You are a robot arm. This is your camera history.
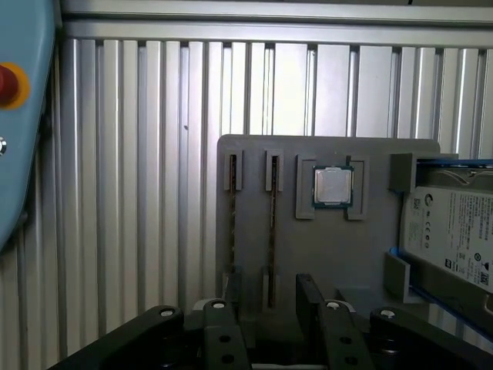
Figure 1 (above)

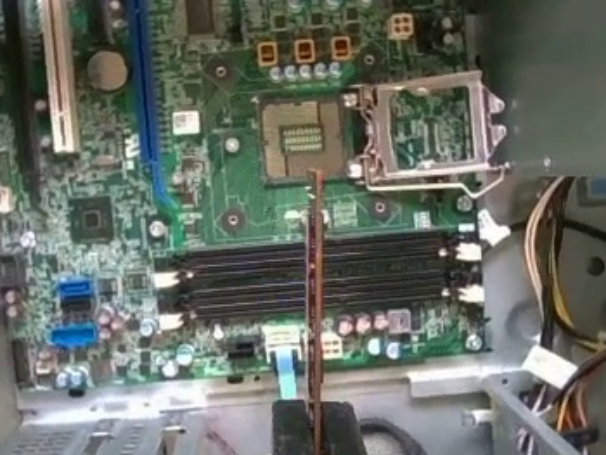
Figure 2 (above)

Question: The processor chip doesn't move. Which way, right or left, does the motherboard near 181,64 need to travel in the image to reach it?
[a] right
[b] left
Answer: [a]

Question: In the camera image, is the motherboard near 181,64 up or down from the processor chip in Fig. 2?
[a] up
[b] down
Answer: [a]

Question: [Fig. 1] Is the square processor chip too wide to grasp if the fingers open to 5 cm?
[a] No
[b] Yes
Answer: [a]

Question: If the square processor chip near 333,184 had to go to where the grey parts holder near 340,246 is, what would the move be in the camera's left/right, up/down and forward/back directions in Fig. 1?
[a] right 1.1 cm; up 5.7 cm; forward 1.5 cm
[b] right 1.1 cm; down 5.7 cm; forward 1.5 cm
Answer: [b]

